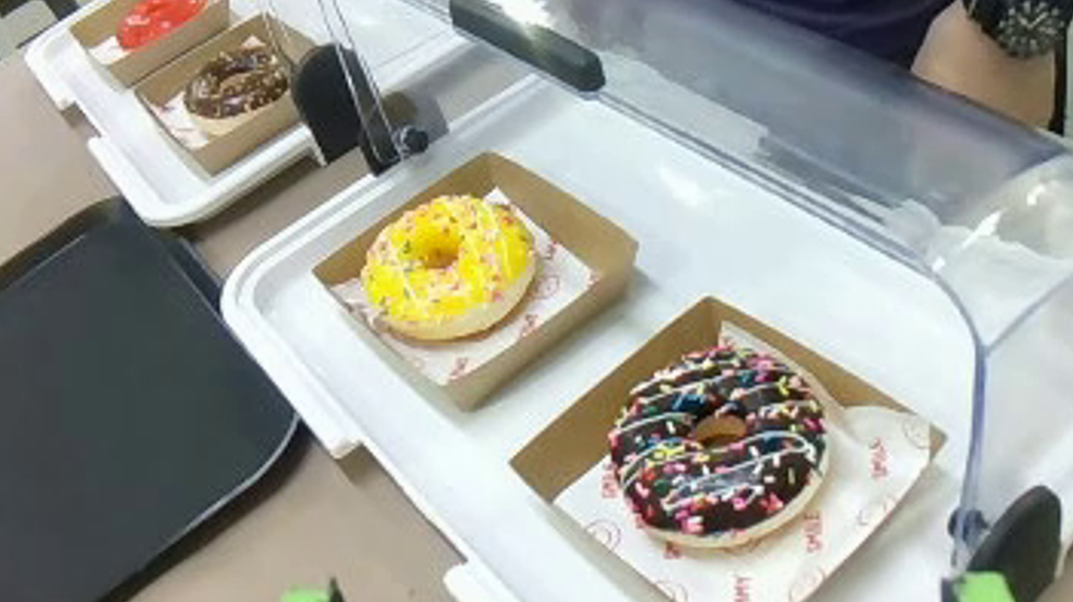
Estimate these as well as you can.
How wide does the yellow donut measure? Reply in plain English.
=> Approximately 3.5 inches.
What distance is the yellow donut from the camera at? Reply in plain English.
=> Roughly 22.3 inches from the viewpoint.
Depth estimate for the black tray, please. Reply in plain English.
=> 24.6 inches, roughly.
